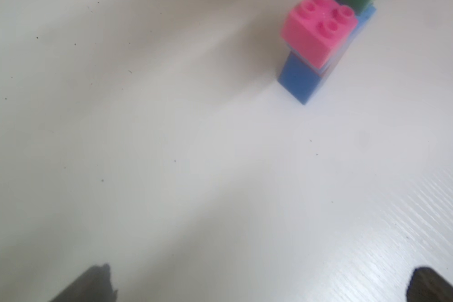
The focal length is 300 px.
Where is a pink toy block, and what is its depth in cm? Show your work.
Pixel: (321, 22)
Edge pixels: (296, 5), (340, 46)
Span in the image = sqrt((340 - 296)^2 + (46 - 5)^2) = 60 px
True span ≈ 3.3 cm
Distance = focal length * true span / span in the image = 300 * 3.3 / 60 = 16.5 cm
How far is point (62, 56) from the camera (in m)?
0.225
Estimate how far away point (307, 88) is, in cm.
24.0
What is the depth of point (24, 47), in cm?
22.2
